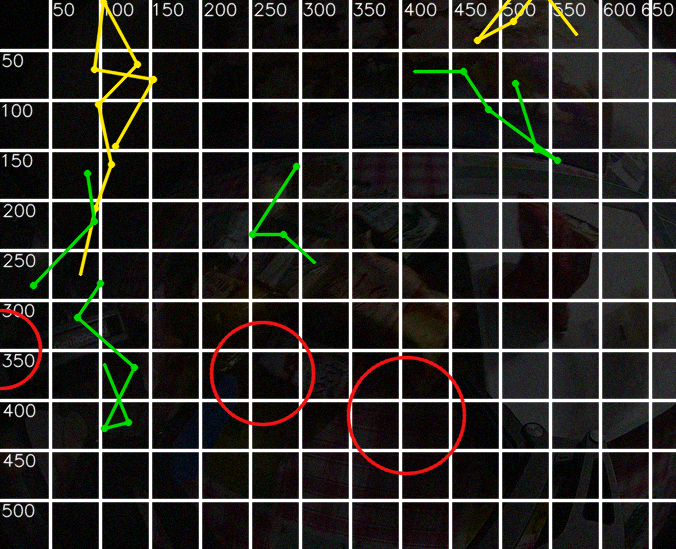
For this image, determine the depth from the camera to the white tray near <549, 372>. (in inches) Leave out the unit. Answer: 5.0
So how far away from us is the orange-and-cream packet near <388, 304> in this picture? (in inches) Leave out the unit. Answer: 5.5
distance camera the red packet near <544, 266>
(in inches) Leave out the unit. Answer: 4.9
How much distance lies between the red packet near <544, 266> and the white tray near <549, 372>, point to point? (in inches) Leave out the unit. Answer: 2.8
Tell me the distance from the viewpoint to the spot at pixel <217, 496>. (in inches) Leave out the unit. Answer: 5.6
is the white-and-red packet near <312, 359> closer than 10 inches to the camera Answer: Yes
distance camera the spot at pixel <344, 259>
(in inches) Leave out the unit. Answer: 6.1
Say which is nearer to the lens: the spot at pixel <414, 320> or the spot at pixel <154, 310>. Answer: spot at pixel <414, 320>
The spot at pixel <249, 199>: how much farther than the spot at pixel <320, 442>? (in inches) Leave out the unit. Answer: 3.7
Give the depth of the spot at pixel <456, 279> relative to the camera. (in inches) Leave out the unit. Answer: 7.1
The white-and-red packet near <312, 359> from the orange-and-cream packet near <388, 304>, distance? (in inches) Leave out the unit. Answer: 2.2
